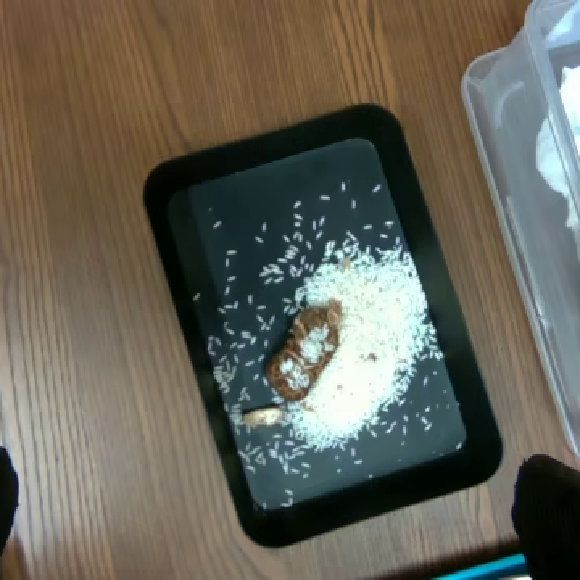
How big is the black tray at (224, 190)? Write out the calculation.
True span ≈ 28.7 cm
Opposite edges: (266, 135), (379, 513)
Apparent span = √((379 - 266)² + (513 - 135)²) = 395 px
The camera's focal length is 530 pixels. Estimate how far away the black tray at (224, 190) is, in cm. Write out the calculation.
Depth = focal length × true span / apparent span = 530 × 28.7 / 395 = 38.5 cm
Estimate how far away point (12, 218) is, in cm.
39.4
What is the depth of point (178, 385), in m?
0.390
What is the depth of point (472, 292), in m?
0.397
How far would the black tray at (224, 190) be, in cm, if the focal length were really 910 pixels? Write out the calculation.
Depth = focal length × true span / apparent span = 910 × 28.7 / 395 = 66.1 cm
